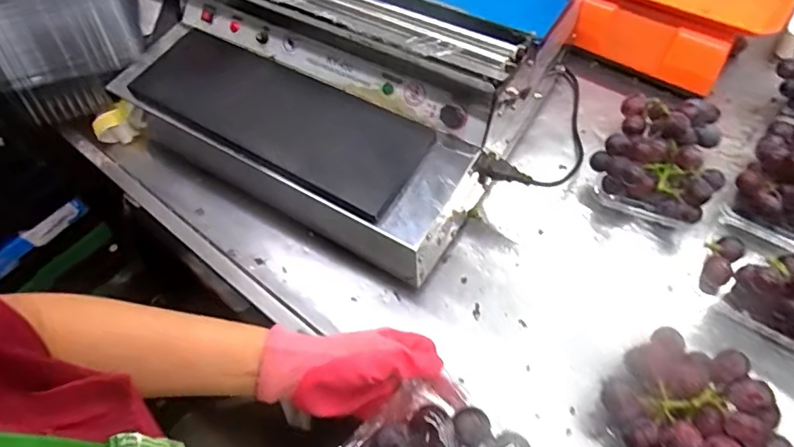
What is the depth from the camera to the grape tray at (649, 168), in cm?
62.8
